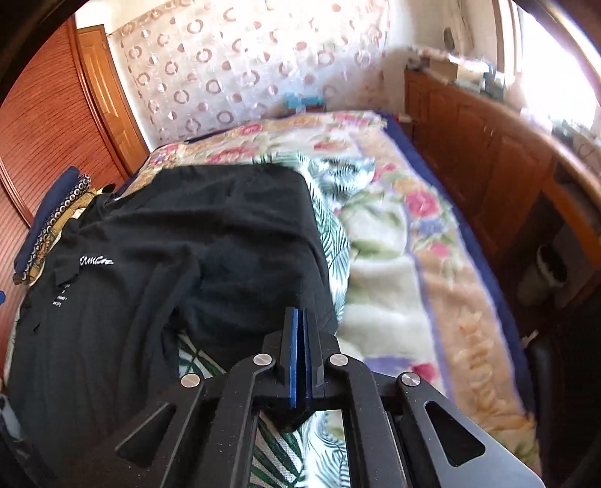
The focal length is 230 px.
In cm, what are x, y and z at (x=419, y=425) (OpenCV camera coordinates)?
(3.3, 4.7, 4.4)

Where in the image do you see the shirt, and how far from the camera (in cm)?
(169, 244), 21.8 cm

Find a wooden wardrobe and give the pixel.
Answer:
[49,124]

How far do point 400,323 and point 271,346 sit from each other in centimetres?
32.5

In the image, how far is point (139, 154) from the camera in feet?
5.32

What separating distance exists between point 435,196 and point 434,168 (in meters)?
0.95

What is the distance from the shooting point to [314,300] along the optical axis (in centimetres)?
15.8

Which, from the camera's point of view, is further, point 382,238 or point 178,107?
point 178,107

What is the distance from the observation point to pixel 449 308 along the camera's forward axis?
350 mm

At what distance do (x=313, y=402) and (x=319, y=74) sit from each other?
1.95m

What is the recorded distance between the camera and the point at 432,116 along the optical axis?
1.11 meters

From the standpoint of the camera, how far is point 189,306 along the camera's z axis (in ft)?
0.54

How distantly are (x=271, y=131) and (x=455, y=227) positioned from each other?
98.1 cm

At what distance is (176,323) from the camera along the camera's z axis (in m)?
0.16

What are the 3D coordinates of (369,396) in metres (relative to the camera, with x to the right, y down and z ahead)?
(0.021, 0.042, 0.057)

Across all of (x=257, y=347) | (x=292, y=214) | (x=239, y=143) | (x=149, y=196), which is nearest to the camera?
(x=257, y=347)

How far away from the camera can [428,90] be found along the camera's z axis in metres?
1.04

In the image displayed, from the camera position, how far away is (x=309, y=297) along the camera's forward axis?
0.16 m

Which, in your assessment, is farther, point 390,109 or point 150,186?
point 390,109
